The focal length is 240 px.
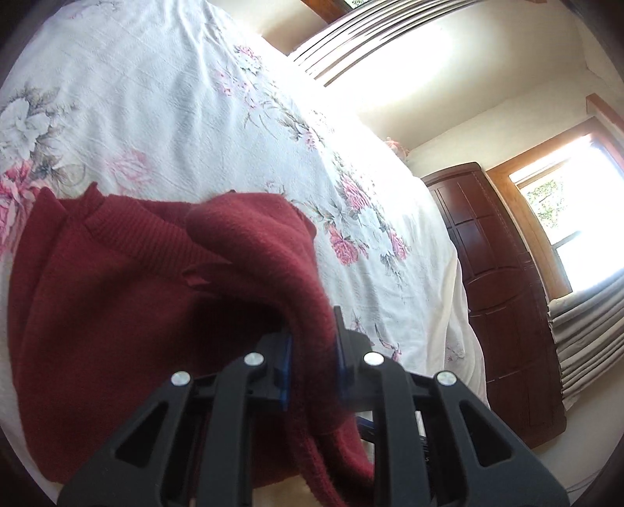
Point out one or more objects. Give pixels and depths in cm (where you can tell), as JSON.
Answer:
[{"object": "dark red knitted sweater", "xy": [109, 312]}, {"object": "floral bedspread", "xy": [164, 117], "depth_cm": 28.3}, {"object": "bright window", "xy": [577, 218]}, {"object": "dark wooden wardrobe", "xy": [502, 296], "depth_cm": 90.1}]

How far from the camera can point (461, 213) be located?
1220 millimetres

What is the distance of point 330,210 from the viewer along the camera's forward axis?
1.756ft

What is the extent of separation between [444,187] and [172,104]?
154.7cm

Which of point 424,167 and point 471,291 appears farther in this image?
point 424,167

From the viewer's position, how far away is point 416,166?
1726 millimetres

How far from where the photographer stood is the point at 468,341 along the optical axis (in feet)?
2.34

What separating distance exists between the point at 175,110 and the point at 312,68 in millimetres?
1254

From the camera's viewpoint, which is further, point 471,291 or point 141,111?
point 471,291

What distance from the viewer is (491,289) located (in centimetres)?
95.0

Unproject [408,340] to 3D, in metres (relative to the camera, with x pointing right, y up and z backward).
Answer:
(0.231, -0.203, -0.523)

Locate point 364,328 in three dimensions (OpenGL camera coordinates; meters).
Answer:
(0.095, -0.135, -0.429)

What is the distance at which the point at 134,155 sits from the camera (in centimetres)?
22.5

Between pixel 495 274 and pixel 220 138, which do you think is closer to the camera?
pixel 220 138

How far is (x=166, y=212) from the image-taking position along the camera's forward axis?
8.85 inches

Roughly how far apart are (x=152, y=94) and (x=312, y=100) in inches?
26.38

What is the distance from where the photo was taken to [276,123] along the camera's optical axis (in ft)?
1.73

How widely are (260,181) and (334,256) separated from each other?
0.642 ft
